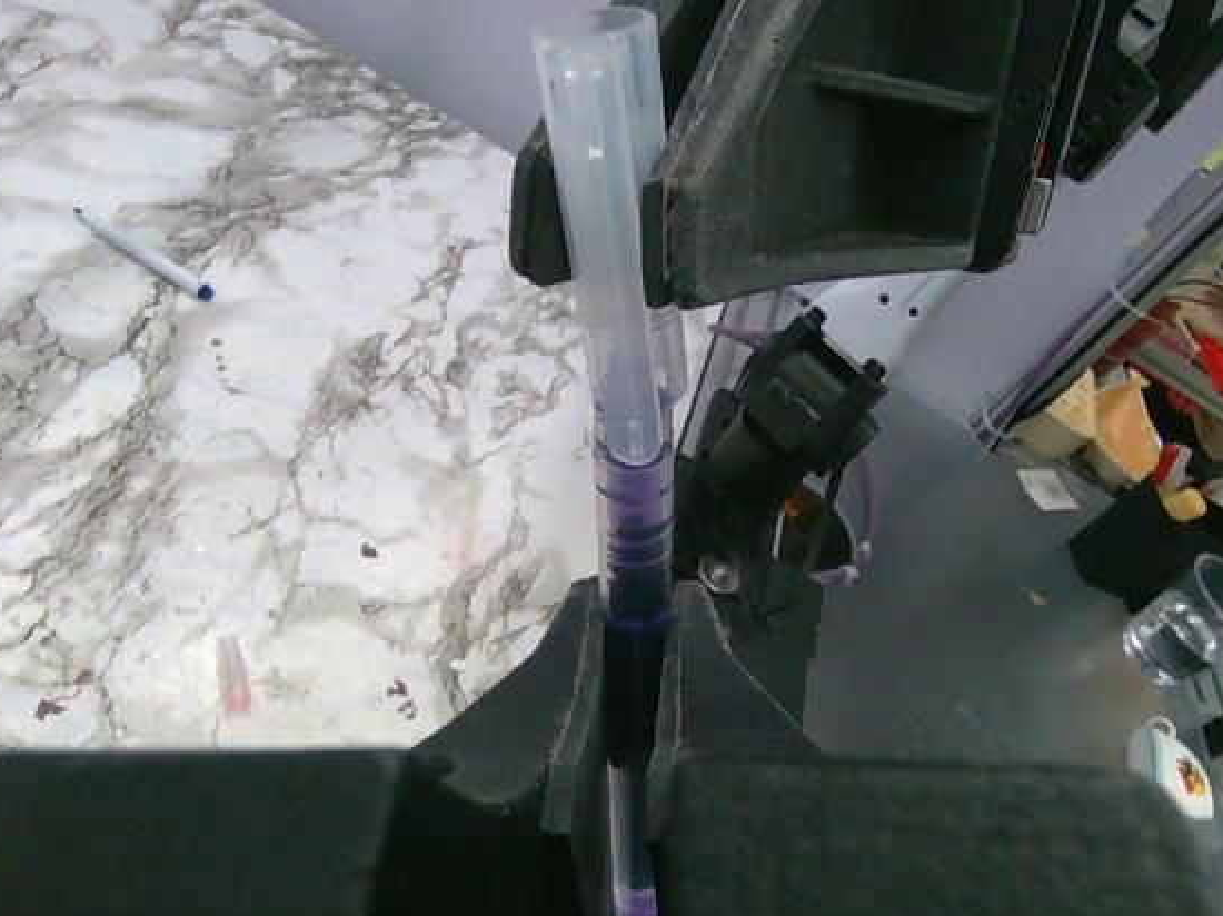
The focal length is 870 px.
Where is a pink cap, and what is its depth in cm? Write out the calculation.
Location: (234, 674)
Endpoints: (228, 636), (238, 715)
Size in pixels = sqrt((238 - 228)^2 + (715 - 636)^2) = 80 px
Physical size ≈ 3.6 cm
Distance = focal length * physical size / size in pixels = 870 * 3.6 / 80 = 39.1 cm
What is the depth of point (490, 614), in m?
0.47
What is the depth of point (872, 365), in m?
0.51
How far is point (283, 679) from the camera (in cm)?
39.1
